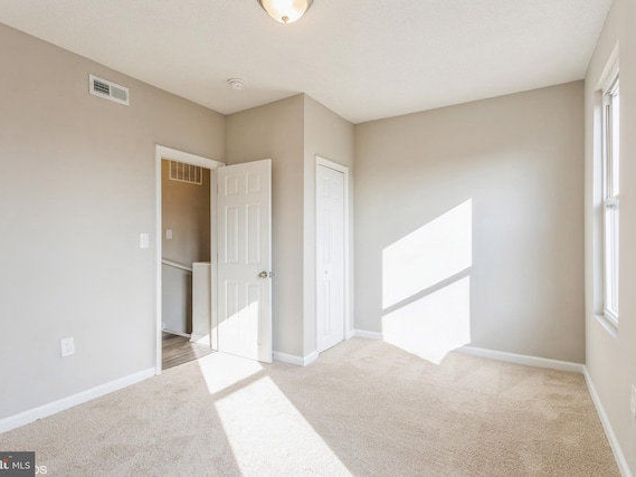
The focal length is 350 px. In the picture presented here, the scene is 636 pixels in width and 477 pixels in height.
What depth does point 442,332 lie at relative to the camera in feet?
12.3

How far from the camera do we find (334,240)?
395 cm

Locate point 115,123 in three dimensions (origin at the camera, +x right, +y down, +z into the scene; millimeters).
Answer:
(-1648, -938, 2835)

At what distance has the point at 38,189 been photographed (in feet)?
7.81

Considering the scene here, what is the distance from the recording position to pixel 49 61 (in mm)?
2448

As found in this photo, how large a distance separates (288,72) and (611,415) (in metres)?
3.25

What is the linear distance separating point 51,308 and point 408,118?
147 inches

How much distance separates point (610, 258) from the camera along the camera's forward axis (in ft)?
8.12

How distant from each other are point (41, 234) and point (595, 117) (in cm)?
408

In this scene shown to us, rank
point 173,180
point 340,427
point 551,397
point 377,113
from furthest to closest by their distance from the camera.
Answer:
point 173,180 > point 377,113 > point 551,397 > point 340,427

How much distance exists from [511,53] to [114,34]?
2.85 meters

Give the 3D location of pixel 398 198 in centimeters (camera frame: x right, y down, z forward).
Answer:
(92, -46, 401)

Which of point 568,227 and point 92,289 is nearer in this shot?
point 92,289

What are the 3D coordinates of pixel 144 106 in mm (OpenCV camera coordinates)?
(-1521, -1158, 3056)

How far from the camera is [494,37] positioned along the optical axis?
2.43 metres

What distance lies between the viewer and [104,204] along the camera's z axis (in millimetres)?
2758

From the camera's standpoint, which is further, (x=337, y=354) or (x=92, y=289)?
(x=337, y=354)

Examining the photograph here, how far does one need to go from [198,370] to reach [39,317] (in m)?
1.35

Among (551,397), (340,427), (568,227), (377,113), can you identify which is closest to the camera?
(340,427)

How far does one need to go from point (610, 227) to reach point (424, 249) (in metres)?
1.65

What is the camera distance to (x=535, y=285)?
328 cm

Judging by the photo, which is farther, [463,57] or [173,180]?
[173,180]

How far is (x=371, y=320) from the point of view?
4.22 m
